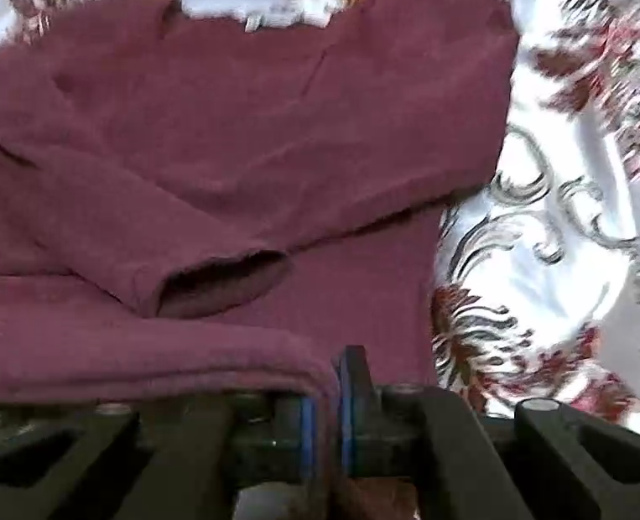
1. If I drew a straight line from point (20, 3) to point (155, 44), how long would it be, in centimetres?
18.9 centimetres
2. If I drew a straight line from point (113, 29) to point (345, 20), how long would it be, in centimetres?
21.2 centimetres
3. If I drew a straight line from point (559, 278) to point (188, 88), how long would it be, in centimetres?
28.9 centimetres
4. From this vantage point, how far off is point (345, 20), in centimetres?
51.1 centimetres
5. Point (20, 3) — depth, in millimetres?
552 millimetres
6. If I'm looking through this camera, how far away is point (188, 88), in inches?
17.3 inches
